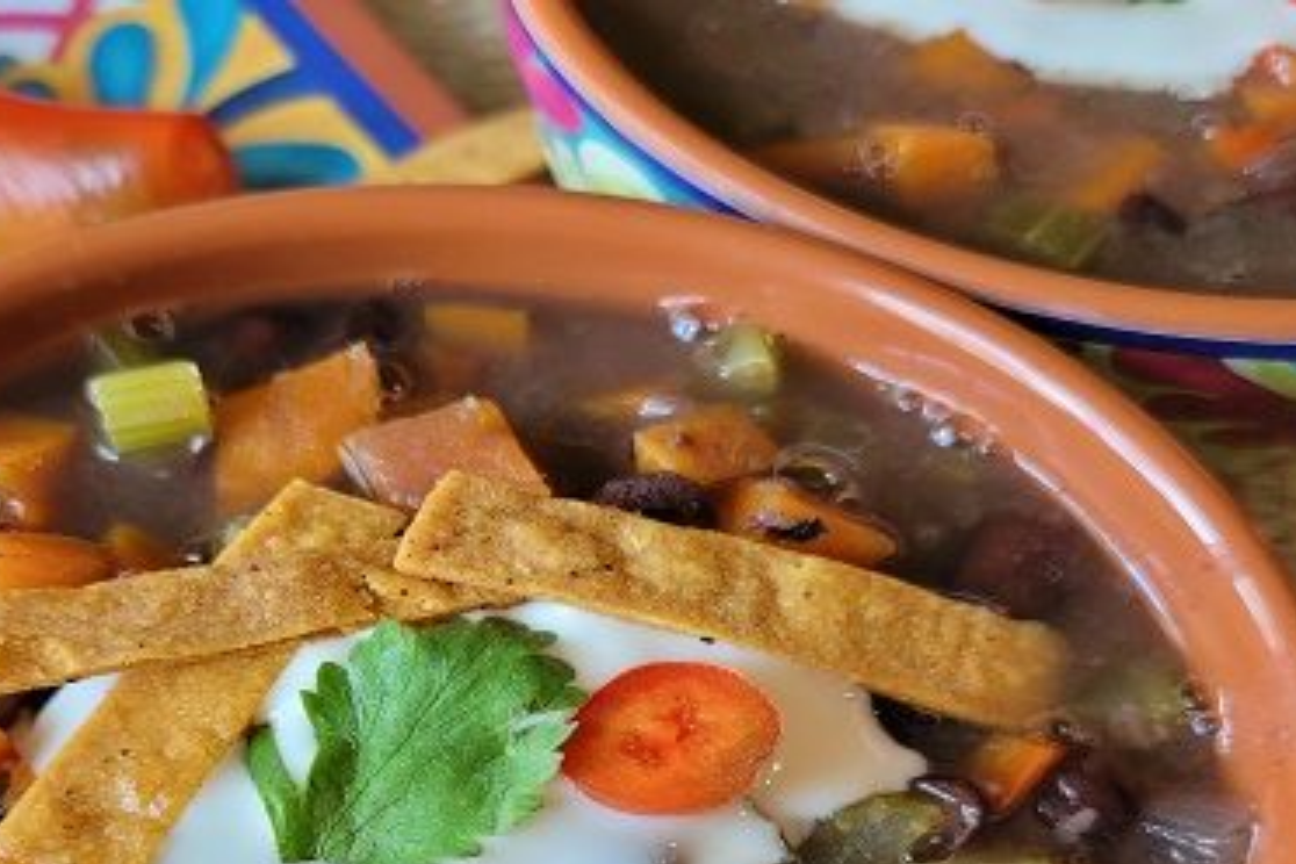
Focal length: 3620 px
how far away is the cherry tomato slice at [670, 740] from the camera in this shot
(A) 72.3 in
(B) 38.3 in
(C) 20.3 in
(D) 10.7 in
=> D
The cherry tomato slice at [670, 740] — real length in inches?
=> 0.7 in
